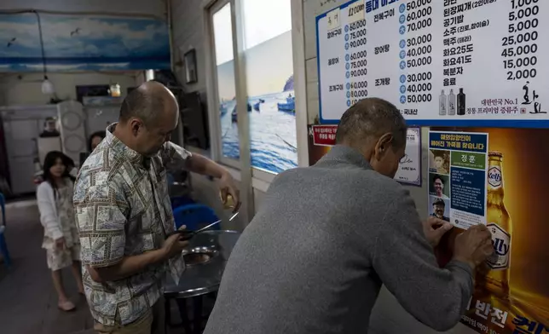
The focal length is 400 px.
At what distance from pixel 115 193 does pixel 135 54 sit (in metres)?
4.29

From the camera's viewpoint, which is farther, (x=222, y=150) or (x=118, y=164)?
(x=222, y=150)

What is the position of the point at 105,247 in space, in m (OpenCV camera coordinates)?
(-0.57, 0.27, 1.34)

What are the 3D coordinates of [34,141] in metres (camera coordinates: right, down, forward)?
(-5.29, -0.57, 8.81)

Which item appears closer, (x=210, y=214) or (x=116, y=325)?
(x=116, y=325)

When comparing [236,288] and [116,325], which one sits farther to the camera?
[116,325]

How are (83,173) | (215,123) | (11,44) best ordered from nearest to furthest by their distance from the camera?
(83,173), (215,123), (11,44)

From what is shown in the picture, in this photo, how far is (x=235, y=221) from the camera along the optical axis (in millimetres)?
3422

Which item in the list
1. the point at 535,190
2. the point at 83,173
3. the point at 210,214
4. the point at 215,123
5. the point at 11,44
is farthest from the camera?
the point at 11,44

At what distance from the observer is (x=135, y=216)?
1.47 metres

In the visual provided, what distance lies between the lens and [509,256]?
1105mm

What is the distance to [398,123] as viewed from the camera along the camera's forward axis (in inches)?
42.1

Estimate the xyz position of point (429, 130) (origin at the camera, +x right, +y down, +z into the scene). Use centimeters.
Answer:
(50, -12, 130)

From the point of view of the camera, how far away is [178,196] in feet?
14.1

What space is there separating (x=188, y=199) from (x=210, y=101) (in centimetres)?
111

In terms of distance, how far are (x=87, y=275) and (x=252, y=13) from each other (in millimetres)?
2098

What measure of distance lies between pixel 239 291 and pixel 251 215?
204 centimetres

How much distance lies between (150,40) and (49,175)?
2.52m

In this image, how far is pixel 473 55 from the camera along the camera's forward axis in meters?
1.11

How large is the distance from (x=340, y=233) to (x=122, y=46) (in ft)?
16.4

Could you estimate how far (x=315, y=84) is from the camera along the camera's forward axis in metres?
1.91

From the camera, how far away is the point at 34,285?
162 inches

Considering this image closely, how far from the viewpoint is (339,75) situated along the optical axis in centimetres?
169
